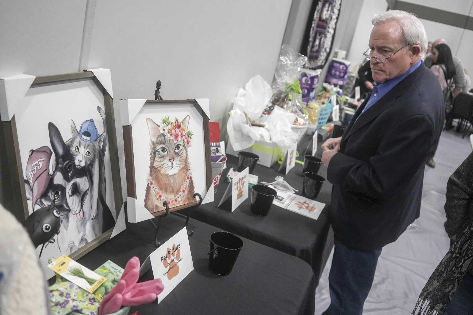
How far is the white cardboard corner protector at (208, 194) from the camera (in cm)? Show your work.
Opposite edges: (211, 183), (211, 202)
Physical size ≈ 6.1 cm
Size in pixels = 202 − 183 = 19 px
Focal length ≈ 370 px
Depth = focal length × physical size / size in pixels = 370 × 6.1 / 19 = 118.8 cm
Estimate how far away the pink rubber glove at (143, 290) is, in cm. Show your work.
Opposite edges: (122, 297), (164, 288)
Physical size ≈ 7.7 cm
Size in pixels = √((164 − 122)² + (297 − 288)²) = 43 px
Depth = focal length × physical size / size in pixels = 370 × 7.7 / 43 = 66.3 cm
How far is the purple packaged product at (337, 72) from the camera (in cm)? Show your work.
Opposite edges: (341, 59), (335, 84)
Physical size ≈ 31.0 cm
Size in pixels = √((341 − 335)² + (84 − 59)²) = 26 px
Depth = focal length × physical size / size in pixels = 370 × 31.0 / 26 = 441.2 cm
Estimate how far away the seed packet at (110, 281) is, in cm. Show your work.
Opposite edges: (116, 264), (93, 293)
Physical size ≈ 8.2 cm
Size in pixels = √((116 − 93)² + (293 − 264)²) = 37 px
Depth = focal length × physical size / size in pixels = 370 × 8.2 / 37 = 82.0 cm
